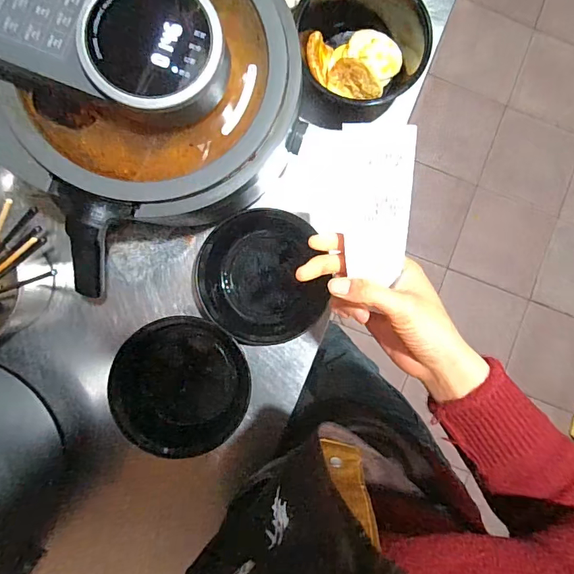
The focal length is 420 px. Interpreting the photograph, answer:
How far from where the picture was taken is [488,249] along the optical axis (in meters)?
1.422

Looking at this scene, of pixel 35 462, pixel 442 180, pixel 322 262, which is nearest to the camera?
pixel 322 262

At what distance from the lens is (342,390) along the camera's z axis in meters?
0.771

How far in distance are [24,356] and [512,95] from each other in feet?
5.223

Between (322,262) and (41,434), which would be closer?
(322,262)

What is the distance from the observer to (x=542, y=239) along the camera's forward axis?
1420 millimetres

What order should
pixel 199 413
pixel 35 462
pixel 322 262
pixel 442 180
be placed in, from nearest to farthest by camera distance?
pixel 322 262
pixel 35 462
pixel 199 413
pixel 442 180

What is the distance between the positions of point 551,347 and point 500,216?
0.500 m

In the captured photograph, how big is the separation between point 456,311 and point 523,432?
117.8 cm

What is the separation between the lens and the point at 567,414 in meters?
1.422

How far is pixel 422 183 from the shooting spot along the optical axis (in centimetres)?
137.1

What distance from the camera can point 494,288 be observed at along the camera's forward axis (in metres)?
1.439

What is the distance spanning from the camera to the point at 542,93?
4.558 feet

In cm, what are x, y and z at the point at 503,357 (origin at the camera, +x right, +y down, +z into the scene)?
(76.2, 23.6, 143.1)

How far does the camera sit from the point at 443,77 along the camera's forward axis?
4.450 feet

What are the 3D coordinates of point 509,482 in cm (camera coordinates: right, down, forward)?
(17.9, 15.4, 33.8)

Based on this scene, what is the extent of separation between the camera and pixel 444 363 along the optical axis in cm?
33.4

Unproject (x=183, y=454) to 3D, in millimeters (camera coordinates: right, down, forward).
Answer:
(-129, 211, 586)

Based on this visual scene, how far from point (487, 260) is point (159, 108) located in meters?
1.363

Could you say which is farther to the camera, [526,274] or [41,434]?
[526,274]

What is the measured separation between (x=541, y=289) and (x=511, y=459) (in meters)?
1.332

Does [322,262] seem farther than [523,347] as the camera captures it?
No

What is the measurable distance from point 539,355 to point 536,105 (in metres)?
0.903
